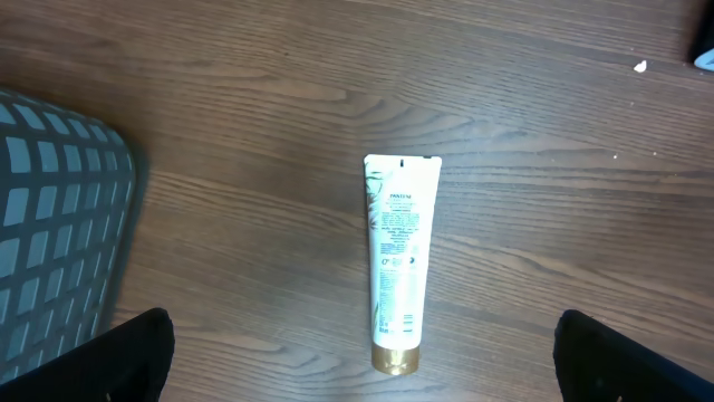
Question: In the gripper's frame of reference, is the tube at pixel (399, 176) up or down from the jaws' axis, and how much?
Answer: Down: 6.5 cm

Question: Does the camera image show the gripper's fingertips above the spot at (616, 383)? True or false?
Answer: True

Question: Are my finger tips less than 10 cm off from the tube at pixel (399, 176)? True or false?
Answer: False

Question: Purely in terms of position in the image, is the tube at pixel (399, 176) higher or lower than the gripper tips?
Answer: Higher

